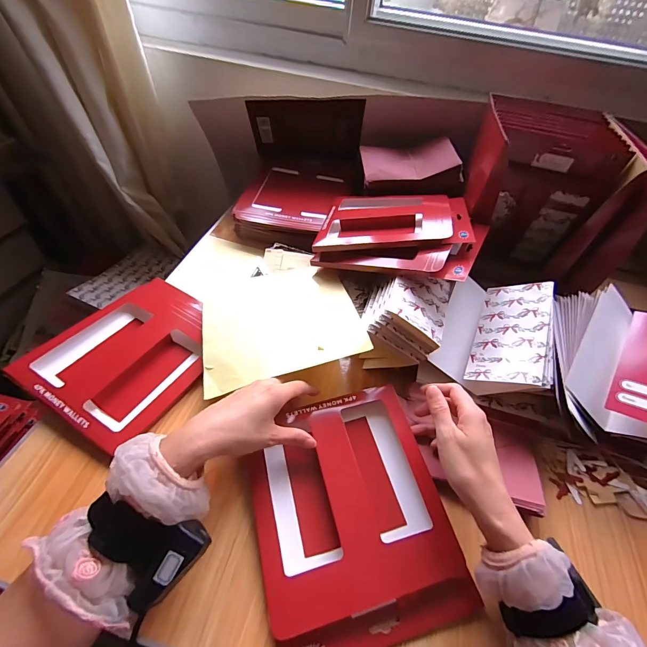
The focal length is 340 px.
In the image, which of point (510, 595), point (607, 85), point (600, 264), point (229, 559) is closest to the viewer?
point (510, 595)

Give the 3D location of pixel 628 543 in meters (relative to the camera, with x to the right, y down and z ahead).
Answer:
(0.337, 0.243, 0.379)

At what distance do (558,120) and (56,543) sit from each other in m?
0.865

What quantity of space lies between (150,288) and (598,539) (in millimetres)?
677

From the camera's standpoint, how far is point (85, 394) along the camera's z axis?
0.416 m

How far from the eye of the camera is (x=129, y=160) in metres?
0.812

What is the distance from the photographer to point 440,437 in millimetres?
347

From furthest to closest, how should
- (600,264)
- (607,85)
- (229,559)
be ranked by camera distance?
(607,85) → (600,264) → (229,559)

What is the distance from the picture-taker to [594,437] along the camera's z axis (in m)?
0.432

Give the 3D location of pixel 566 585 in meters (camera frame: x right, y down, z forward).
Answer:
(0.189, 0.204, 0.266)

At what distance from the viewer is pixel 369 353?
511 mm

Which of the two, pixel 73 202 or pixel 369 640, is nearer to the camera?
pixel 369 640

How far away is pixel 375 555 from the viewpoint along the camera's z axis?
1.096ft

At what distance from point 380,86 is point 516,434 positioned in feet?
2.296

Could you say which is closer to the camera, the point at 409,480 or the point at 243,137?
the point at 409,480

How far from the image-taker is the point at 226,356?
0.455 metres

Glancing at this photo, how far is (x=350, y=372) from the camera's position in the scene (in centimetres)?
49.8

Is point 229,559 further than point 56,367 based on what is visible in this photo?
No

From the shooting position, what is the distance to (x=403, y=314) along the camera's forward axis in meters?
0.435

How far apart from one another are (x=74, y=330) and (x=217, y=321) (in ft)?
0.646

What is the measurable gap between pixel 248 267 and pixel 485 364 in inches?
15.57

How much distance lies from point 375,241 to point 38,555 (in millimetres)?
523

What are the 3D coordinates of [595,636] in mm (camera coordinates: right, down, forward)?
(204, 235, 258)
